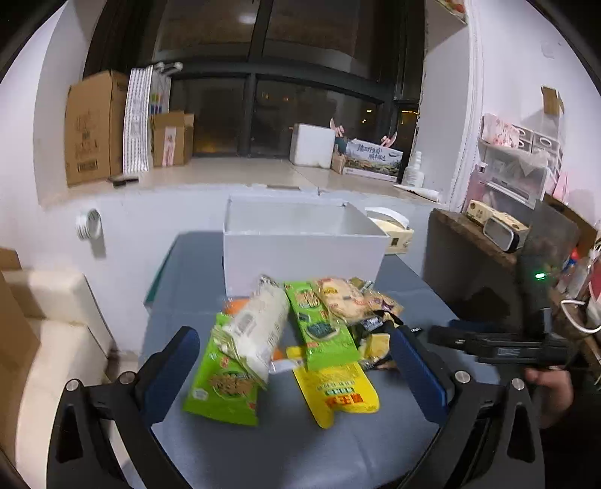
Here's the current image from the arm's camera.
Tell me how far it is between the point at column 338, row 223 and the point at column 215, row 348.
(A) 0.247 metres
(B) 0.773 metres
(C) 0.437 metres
(C)
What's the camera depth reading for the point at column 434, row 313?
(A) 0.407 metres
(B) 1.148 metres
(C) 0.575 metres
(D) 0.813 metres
(A)
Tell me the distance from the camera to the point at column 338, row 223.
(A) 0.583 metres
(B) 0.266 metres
(A)
